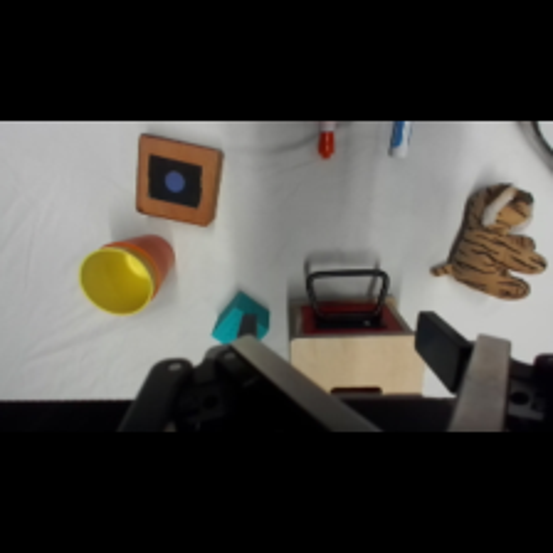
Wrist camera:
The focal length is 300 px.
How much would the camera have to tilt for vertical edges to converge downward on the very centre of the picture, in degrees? 20
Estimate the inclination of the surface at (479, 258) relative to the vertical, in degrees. 46
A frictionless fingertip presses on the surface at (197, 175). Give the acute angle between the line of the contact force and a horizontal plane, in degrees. 90
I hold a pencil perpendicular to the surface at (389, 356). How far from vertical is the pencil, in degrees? 3
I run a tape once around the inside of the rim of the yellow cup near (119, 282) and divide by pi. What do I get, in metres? 0.075
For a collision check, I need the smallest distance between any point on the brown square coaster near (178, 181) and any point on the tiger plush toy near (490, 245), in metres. 0.300
